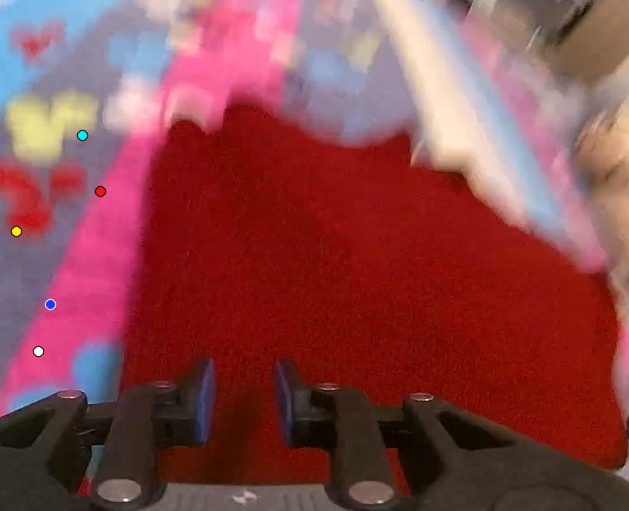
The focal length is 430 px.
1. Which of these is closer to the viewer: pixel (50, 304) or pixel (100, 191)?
Pixel (50, 304) is in front.
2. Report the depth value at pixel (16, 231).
7.9 inches, roughly.
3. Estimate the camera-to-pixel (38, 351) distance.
Maybe 7.0 inches.
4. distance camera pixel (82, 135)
I'd estimate 10.3 inches.
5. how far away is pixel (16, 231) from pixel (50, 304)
Best guess: 2.1 inches.
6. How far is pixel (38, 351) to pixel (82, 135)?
6.4 inches or so.
